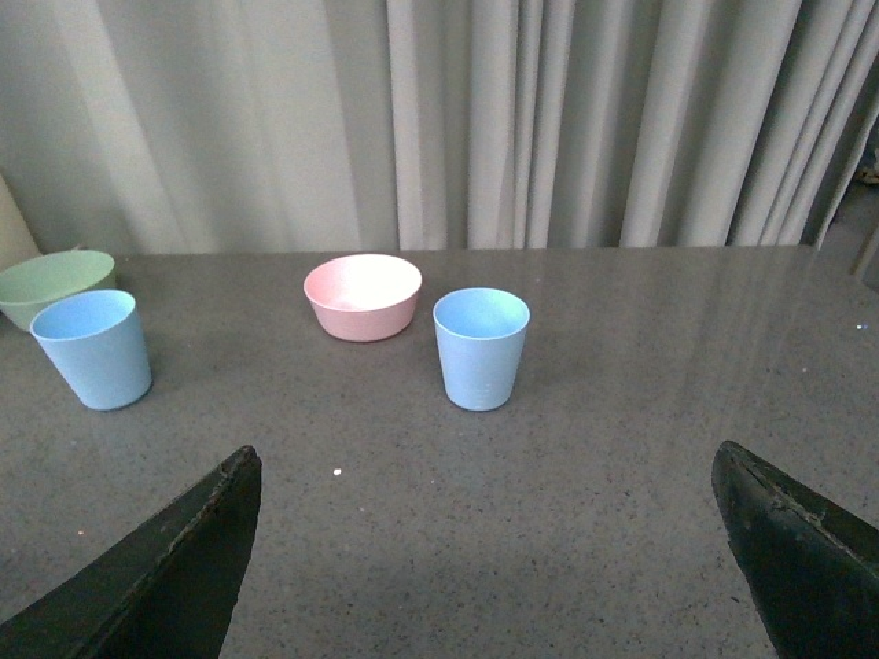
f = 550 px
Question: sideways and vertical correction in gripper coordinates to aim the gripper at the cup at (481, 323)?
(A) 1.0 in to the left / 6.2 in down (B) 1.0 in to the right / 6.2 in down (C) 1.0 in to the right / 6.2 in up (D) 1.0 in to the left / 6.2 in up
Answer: B

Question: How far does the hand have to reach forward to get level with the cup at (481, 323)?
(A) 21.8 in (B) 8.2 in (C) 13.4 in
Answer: C

